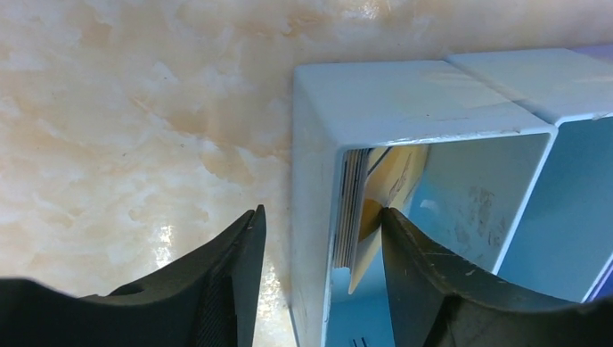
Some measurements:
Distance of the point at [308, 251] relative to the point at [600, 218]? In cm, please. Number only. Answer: 14.1
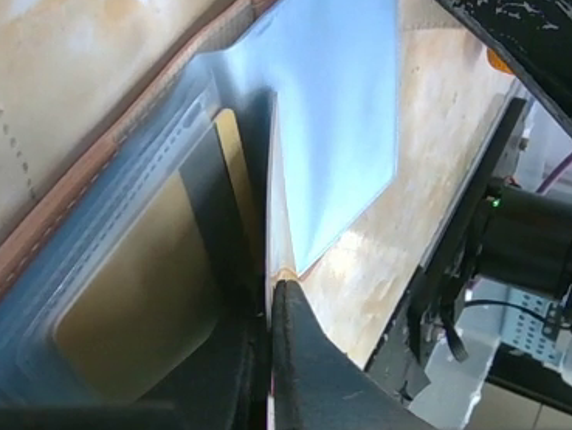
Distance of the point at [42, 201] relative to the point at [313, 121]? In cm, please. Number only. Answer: 8.2
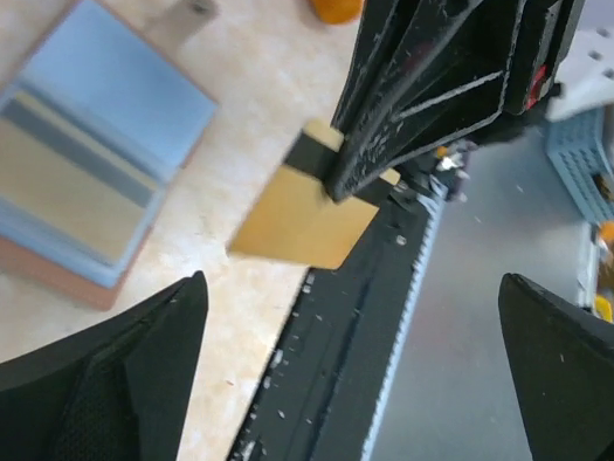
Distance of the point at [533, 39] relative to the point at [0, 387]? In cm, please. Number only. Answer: 17.9
